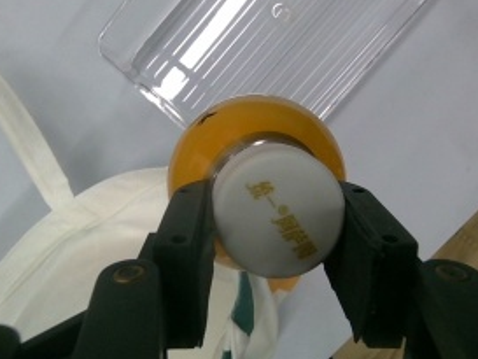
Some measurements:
is the white cap thinner than 0.02m across
Reply YES or NO. Answer: NO
So how far away from us is the long strap in this picture? Roughly is fine. Tell me briefly. Answer: 0.29m from the camera.
